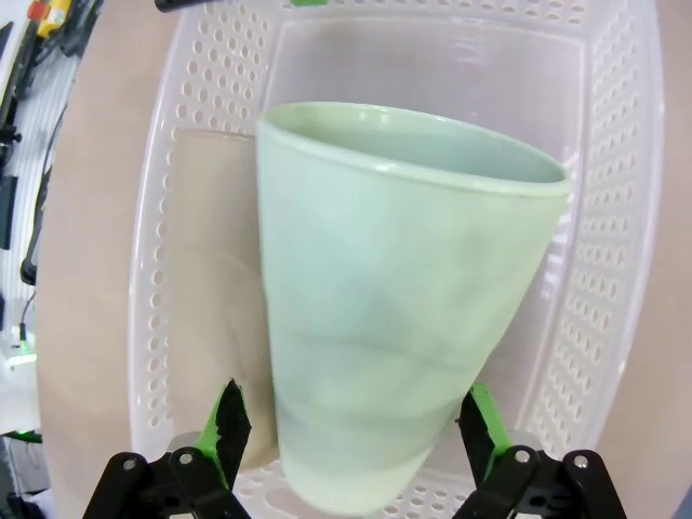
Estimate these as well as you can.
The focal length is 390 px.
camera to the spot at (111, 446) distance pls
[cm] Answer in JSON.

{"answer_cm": 29.6}

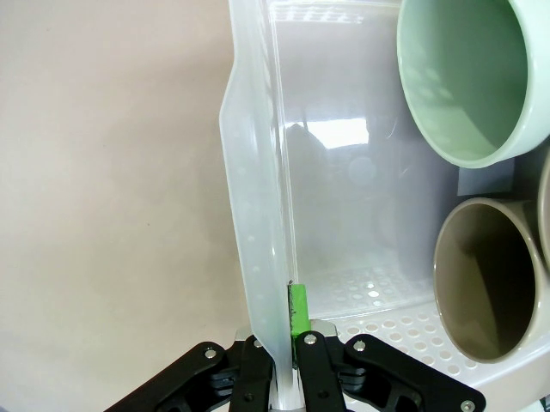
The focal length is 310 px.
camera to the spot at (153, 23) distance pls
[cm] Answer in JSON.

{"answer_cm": 13.5}

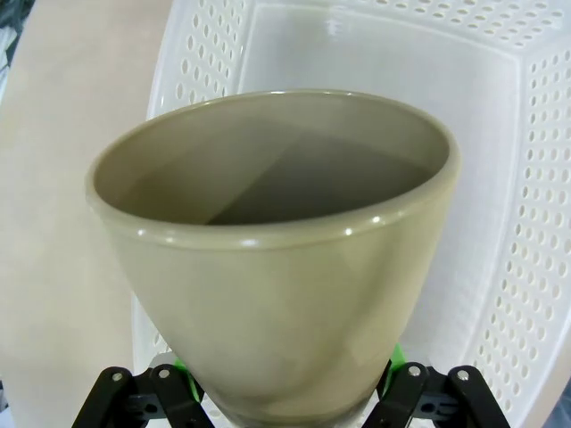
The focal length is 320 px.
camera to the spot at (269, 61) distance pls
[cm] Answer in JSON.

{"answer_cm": 18.5}

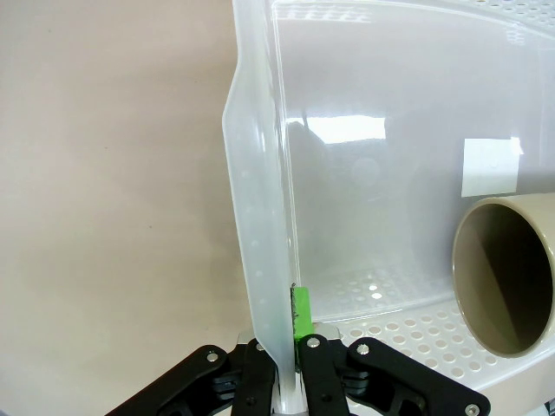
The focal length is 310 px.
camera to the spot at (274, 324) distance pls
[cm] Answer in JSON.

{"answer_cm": 9.5}

